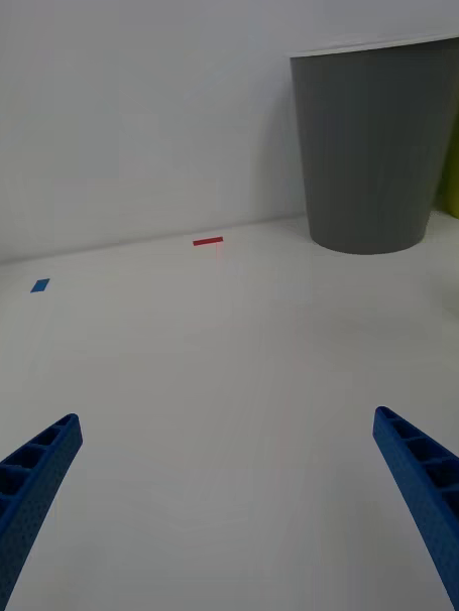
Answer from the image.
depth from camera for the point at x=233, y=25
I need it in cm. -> 49.6 cm.
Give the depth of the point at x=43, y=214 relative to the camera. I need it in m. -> 0.591 m.
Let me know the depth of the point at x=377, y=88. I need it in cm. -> 38.7 cm.
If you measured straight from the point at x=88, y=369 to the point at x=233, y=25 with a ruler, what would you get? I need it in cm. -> 45.1 cm.
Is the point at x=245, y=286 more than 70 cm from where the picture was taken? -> No.
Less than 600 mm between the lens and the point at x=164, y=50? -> Yes.
